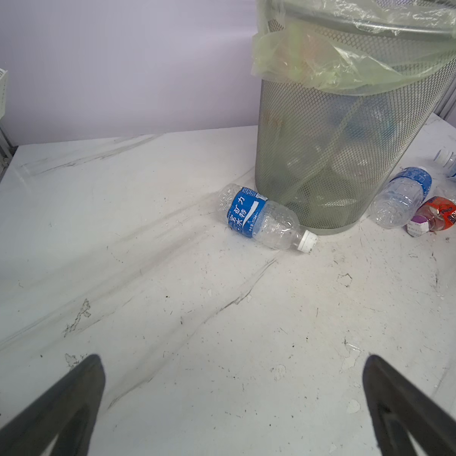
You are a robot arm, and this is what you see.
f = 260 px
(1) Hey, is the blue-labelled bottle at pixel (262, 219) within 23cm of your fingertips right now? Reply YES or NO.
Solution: NO
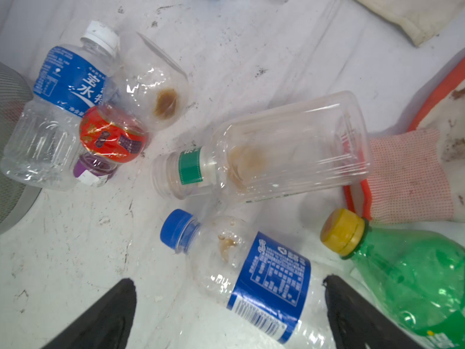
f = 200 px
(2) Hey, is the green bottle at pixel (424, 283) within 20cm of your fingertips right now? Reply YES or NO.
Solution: YES
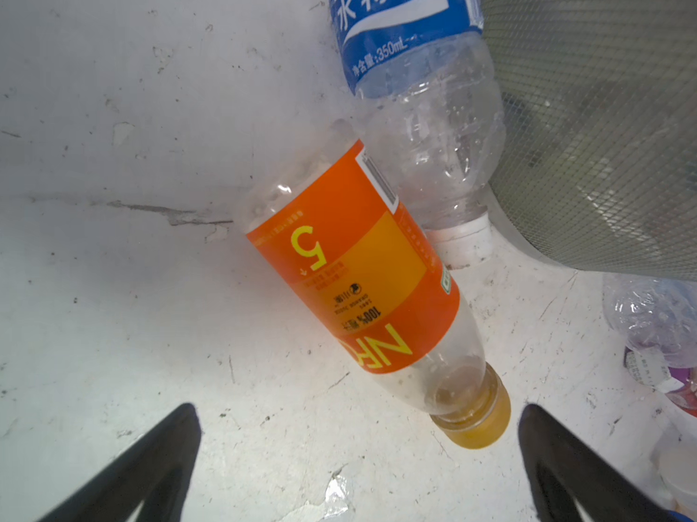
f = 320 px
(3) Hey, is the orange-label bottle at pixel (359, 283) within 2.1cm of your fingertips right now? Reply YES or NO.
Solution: NO
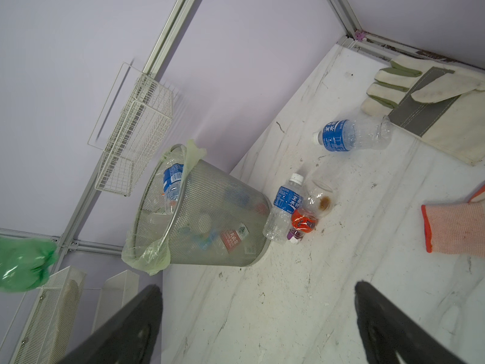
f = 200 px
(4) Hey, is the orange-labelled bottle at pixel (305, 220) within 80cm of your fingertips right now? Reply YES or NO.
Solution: YES
